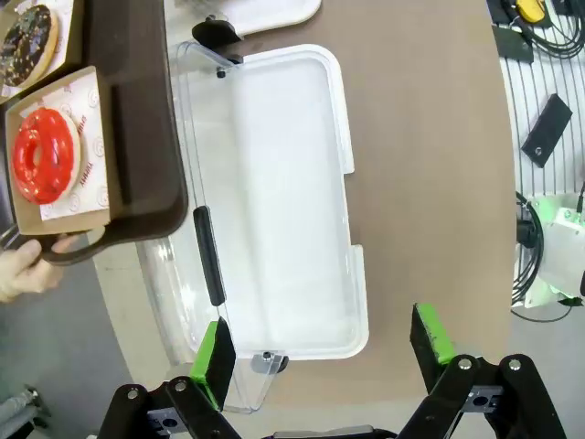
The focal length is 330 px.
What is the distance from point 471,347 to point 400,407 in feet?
0.781

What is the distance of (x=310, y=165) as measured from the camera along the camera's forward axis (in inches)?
17.69

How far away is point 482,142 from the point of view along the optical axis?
0.408 metres

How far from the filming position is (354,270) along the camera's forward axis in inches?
17.85

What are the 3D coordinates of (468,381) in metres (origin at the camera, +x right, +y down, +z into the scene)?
(0.055, 0.049, 0.084)

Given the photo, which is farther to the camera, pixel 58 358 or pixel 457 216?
pixel 58 358

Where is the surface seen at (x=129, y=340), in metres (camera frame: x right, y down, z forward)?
(-0.963, 0.695, 1.730)

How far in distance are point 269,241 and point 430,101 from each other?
0.308 m

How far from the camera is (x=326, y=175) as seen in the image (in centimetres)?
44.9

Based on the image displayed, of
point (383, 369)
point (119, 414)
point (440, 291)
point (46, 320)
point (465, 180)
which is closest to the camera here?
point (119, 414)

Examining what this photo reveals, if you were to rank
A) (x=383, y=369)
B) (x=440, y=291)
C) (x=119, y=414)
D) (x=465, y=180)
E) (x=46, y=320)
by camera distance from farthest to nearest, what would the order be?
(x=46, y=320) > (x=383, y=369) > (x=440, y=291) > (x=465, y=180) > (x=119, y=414)

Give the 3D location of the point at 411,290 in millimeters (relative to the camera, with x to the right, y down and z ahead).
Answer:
(182, 100, 471)

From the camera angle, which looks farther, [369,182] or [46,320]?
[46,320]

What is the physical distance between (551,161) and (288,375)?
2.148 ft

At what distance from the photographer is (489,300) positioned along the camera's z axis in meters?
0.454

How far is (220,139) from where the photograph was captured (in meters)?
0.460

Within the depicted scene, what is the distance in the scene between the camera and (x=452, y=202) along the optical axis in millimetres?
435

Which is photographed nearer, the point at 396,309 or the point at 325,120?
the point at 325,120

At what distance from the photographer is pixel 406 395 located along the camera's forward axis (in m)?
0.512

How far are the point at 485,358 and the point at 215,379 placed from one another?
54.9cm

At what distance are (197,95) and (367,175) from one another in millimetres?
270

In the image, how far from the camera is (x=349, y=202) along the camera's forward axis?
1.504 feet

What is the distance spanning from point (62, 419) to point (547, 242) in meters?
3.672
